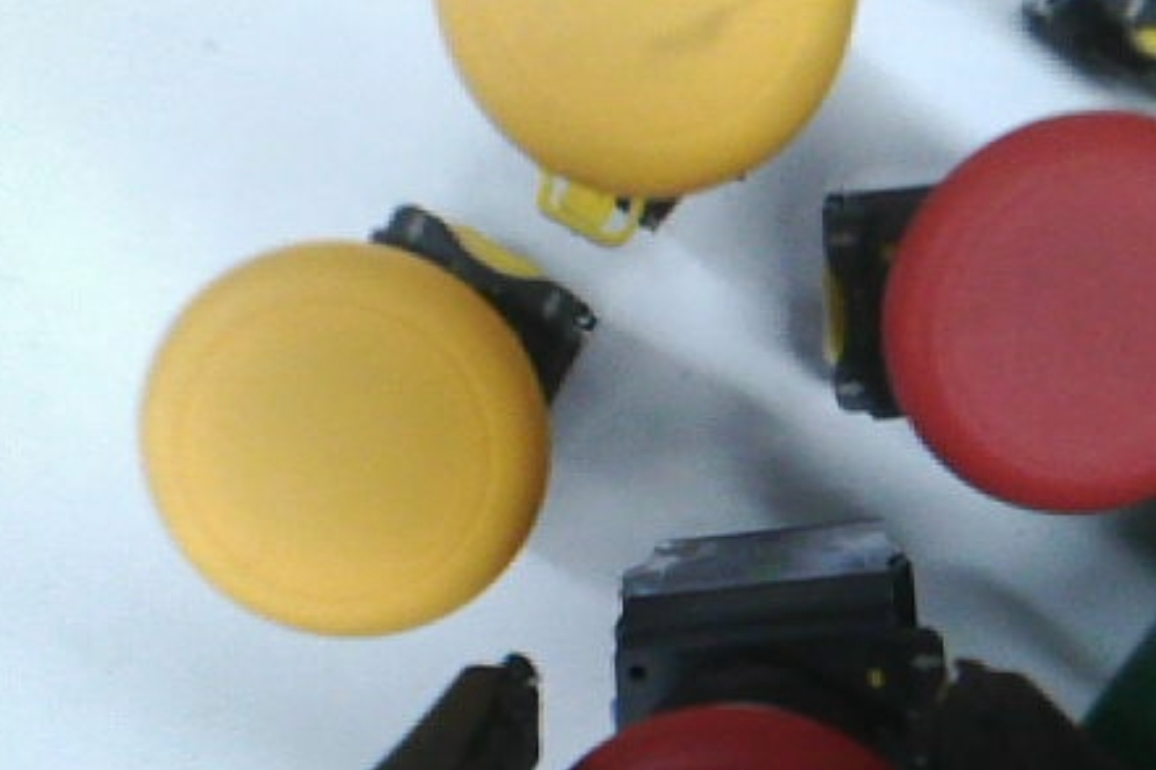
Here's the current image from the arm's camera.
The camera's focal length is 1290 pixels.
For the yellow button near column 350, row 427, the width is 38 millimetres.
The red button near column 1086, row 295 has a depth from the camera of 122 millimetres.
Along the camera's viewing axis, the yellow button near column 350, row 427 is 122 millimetres out.
